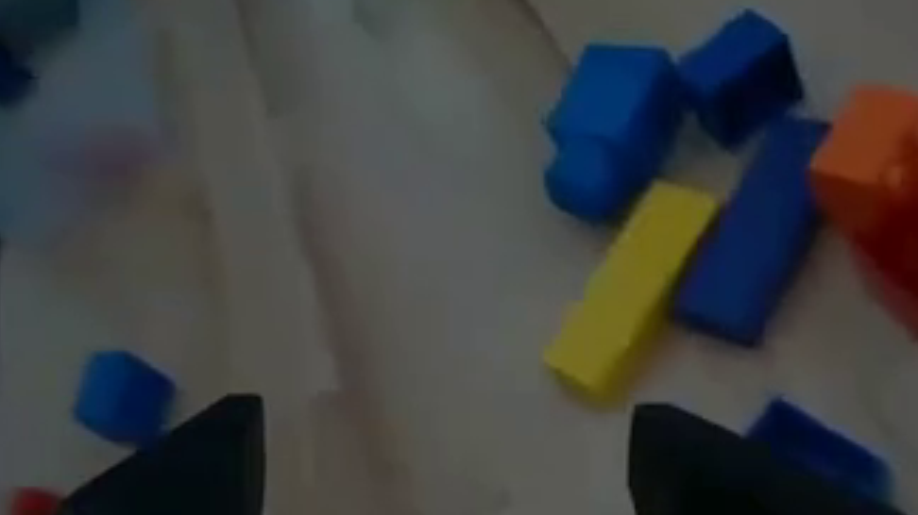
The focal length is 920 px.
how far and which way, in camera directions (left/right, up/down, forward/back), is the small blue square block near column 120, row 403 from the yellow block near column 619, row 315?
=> Left: 183 mm; down: 40 mm; forward: 89 mm
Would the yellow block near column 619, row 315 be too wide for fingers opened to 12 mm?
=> Yes
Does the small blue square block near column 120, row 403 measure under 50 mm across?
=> Yes
